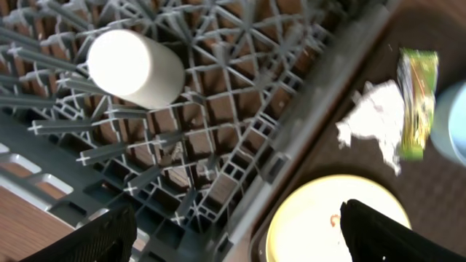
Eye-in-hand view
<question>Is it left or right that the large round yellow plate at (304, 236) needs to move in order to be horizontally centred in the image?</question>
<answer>left</answer>
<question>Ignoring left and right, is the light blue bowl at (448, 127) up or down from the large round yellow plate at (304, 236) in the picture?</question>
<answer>up</answer>
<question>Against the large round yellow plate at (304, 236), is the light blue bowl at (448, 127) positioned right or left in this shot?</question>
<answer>right</answer>
